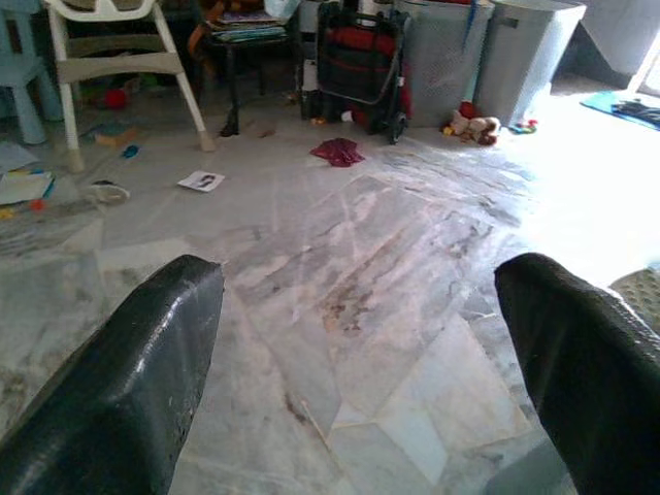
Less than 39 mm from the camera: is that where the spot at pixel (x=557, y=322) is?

no

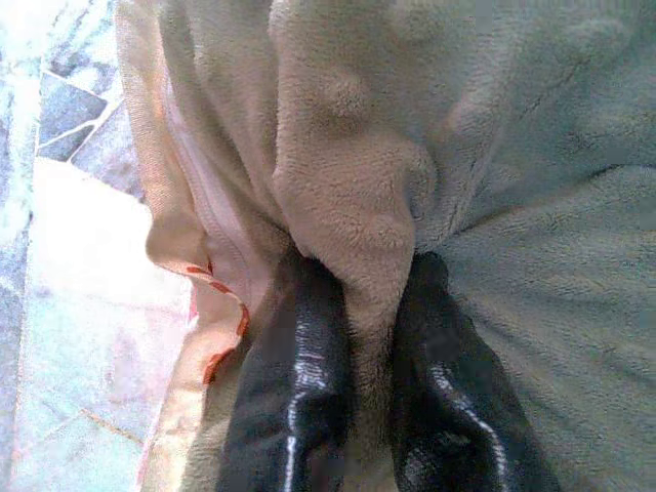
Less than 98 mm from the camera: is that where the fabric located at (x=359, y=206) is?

yes

